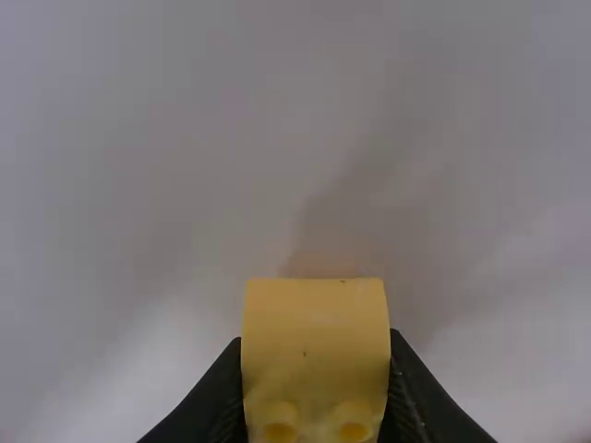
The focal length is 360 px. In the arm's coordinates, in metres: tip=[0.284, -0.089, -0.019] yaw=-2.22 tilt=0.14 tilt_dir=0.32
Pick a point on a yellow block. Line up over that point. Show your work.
Yellow block: at (316, 342)
Going straight down, the gripper lands at: (305, 355)
Gap right in the picture ~ 0.004 m
Gap up in the picture ~ 0.014 m
Picture right, in the arm's axes = (cos(yaw), sin(yaw)) = (cos(-2.22), sin(-2.22)) = (-0.605, -0.797)
Picture up, in the arm's axes = (-sin(yaw), cos(yaw)) = (0.797, -0.605)
Move = gap right * picture right + gap up * picture up = 0.004 * (-0.605, -0.797) + 0.014 * (0.797, -0.605) = (0.009, -0.012) m
Target = tip + move = (0.284, -0.089) + (0.009, -0.012) = (0.293, -0.101) m
Distance to move = sqrt(0.009**2 + (-0.012)**2) = 0.015 m
Lined up already (within 0.02 m)? 0.015 < 0.02, so yes
